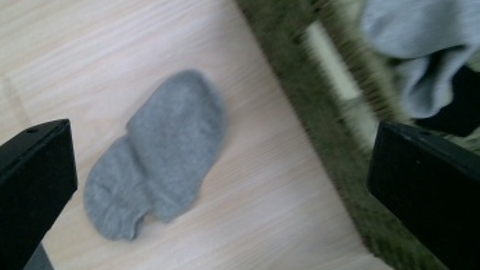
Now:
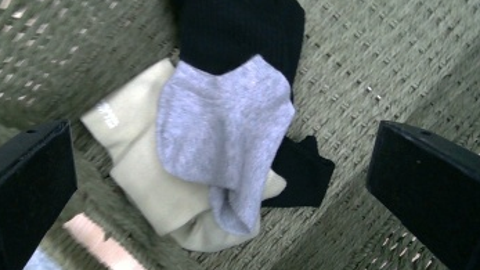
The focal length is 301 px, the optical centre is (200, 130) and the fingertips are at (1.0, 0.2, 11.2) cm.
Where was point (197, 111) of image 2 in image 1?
out of view
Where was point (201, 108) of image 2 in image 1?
out of view
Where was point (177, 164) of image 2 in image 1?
[379, 36]
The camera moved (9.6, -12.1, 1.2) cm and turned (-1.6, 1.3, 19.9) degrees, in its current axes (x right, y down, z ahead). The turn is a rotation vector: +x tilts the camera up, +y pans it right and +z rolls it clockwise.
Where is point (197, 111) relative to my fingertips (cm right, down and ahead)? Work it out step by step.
Match in image 1: out of view, so can't triangulate
Estimated depth ~ 18.3 cm
Right of the camera = (x - centre x) * depth / focal length = (197 - 200) * 18.3 / 301 = -0.2 cm
Down from the camera = (y - centre y) * depth / focal length = (111 - 130) * 18.3 / 301 = -1.2 cm
Offset = (right, down, depth) - fingertips = (-0.2, -1.2, 18.3) - (1.0, 0.2, 11.2) = (-1.2, -1.4, 7.1) cm
Would closing now pinch that exact spot? no
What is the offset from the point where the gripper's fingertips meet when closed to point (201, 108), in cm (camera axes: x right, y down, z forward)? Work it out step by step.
Match in image 1: out of view, so can't triangulate
Estimated depth ~ 18.1 cm
Right of the camera = (x - centre x) * depth / focal length = (201 - 200) * 18.1 / 301 = 0.1 cm
Down from the camera = (y - centre y) * depth / focal length = (108 - 130) * 18.1 / 301 = -1.3 cm
Offset = (right, down, depth) - fingertips = (0.1, -1.3, 18.1) - (1.0, 0.2, 11.2) = (-0.9, -1.5, 6.9) cm
Would closing now pinch that exact spot? no
